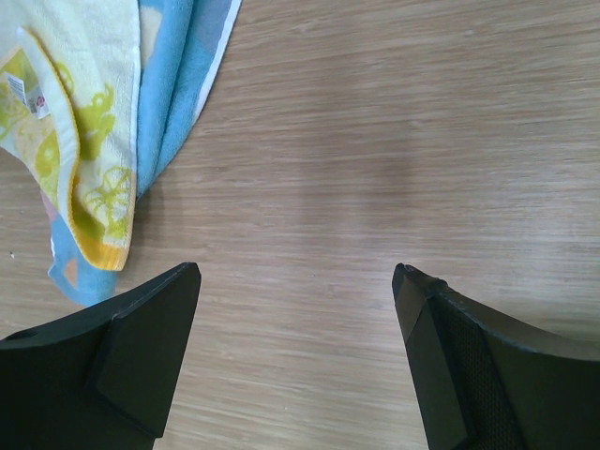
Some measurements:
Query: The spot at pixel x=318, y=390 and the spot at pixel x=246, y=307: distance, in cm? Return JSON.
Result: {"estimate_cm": 8.8}
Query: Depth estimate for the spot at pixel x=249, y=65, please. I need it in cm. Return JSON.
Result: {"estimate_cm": 25.7}
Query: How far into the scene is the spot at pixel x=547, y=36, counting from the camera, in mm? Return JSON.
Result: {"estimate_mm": 200}
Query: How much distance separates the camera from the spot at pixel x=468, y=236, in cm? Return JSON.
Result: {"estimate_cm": 23.3}
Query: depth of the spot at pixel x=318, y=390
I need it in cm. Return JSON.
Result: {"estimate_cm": 29.0}
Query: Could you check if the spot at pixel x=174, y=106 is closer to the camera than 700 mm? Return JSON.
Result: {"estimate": true}
